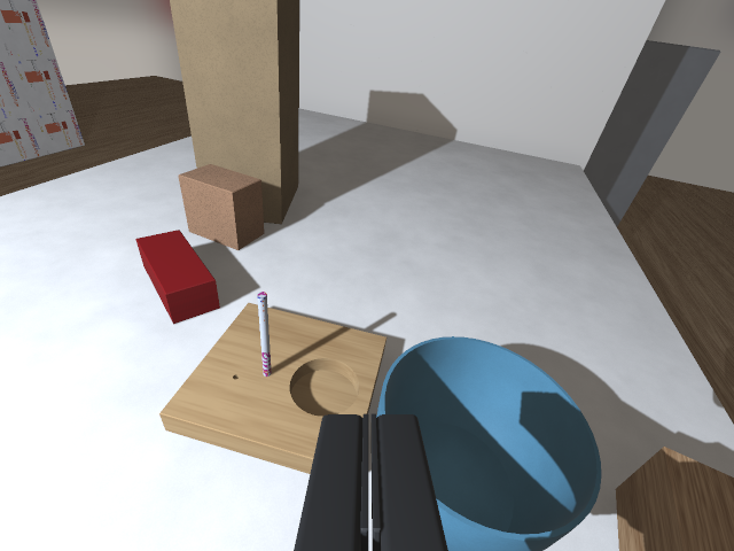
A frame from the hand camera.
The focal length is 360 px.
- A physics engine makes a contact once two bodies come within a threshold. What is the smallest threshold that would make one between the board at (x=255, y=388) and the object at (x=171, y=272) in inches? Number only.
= 1
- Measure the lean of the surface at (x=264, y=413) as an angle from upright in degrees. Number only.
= 90
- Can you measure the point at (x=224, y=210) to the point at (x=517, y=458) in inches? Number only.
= 13
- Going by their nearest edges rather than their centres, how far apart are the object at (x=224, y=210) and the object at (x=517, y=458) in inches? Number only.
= 10
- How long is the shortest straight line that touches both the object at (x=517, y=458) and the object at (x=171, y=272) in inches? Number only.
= 7
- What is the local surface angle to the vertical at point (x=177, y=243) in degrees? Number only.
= 90
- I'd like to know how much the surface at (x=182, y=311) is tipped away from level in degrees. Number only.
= 90
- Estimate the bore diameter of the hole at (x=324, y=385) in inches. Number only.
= 2
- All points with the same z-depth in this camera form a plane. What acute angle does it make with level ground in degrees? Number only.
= 54
